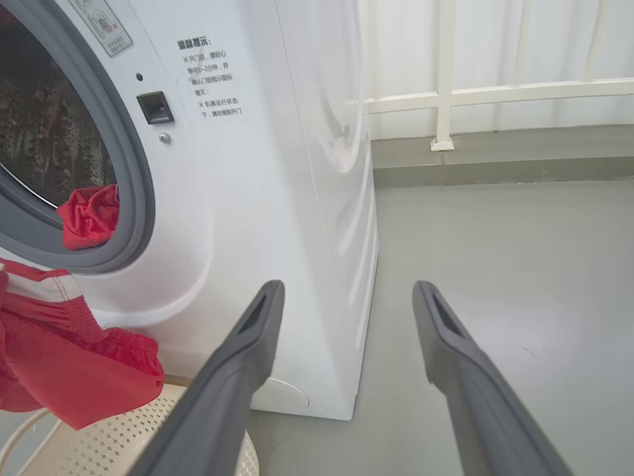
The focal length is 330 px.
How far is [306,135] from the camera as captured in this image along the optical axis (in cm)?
29.5

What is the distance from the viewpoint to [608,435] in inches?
15.82

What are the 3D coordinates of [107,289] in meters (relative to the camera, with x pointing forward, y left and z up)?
(0.430, 0.272, -0.068)

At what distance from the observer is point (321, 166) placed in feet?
1.10

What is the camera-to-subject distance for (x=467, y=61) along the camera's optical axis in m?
1.04

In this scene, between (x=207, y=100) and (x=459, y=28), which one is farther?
(x=459, y=28)

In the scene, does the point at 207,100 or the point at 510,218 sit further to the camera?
the point at 510,218

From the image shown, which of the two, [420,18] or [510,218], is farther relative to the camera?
[420,18]

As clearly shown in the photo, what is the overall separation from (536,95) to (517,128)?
0.19 m

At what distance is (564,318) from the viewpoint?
0.57 m

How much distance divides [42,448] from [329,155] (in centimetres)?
54.5

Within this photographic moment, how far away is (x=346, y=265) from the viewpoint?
1.457 ft

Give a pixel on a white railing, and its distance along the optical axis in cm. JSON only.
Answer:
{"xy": [542, 90], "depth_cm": 99.7}

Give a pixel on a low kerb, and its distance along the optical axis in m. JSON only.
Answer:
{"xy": [542, 165], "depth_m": 0.970}

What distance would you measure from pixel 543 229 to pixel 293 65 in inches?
32.33

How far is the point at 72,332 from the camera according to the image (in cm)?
31.7

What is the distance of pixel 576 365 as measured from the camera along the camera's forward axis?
496 mm

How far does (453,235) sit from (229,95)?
76.7 cm

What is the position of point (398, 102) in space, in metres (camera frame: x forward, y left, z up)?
(1.131, -0.278, 0.461)
